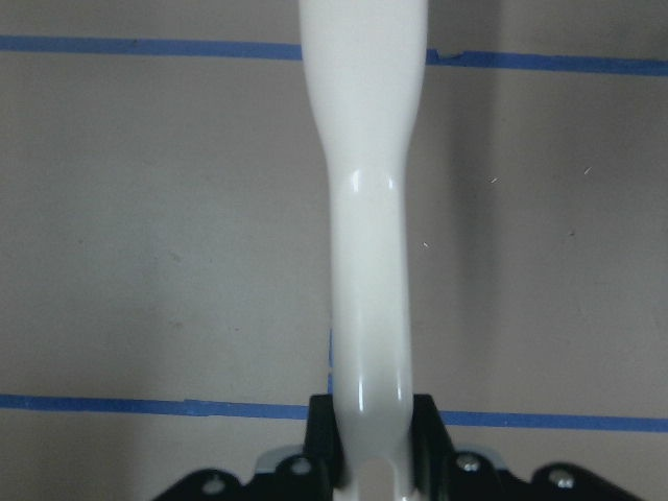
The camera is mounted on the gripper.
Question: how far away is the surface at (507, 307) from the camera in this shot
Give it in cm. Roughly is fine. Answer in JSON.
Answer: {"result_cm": 33}

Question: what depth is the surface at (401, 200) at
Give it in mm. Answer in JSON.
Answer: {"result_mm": 151}

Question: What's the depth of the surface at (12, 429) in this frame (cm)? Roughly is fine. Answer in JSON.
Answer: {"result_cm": 33}

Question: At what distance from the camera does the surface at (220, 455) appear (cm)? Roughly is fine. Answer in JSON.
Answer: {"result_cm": 33}

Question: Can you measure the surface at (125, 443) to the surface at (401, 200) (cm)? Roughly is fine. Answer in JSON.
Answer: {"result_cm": 29}

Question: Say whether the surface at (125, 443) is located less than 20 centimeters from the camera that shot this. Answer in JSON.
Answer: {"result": false}

